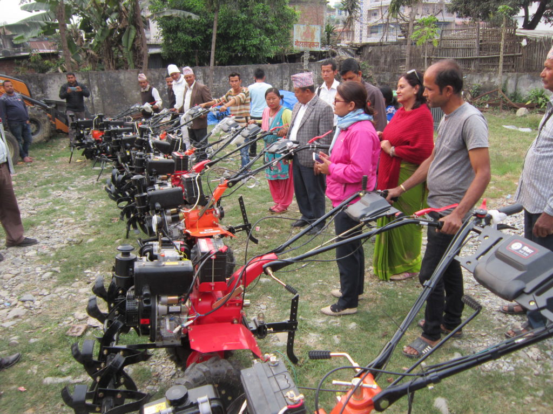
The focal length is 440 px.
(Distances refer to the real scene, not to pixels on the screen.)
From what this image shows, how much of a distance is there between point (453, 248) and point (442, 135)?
3.92 ft

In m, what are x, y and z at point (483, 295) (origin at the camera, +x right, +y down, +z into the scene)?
(1.90, 0.81, 3.99)

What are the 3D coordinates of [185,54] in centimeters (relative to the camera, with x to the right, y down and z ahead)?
(-407, -685, 1947)

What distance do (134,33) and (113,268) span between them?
17.4 m

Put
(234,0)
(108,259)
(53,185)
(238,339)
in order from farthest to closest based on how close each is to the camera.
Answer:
(234,0) > (53,185) > (108,259) > (238,339)

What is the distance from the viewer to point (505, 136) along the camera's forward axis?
33.3 feet

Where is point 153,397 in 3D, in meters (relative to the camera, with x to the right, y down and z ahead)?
(-0.80, 1.25, 2.85)

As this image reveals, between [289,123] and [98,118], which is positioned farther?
[98,118]

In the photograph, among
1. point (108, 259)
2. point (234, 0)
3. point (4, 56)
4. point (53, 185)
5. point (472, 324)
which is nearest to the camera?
point (472, 324)

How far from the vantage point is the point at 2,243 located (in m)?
5.51

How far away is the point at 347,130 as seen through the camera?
339 cm

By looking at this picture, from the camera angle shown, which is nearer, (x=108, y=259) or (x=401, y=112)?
(x=401, y=112)

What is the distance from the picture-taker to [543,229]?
2855 mm

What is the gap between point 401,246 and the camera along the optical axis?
4156mm

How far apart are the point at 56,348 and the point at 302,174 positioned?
318cm

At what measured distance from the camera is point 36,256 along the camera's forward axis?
5.11m

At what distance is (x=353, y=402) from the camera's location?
5.57ft

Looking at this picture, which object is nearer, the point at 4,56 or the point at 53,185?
the point at 53,185

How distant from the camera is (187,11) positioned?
1823 centimetres

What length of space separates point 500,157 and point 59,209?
7.73m

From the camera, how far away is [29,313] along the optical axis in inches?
155

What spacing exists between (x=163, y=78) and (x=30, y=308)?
12.1m

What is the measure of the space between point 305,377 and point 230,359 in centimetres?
54
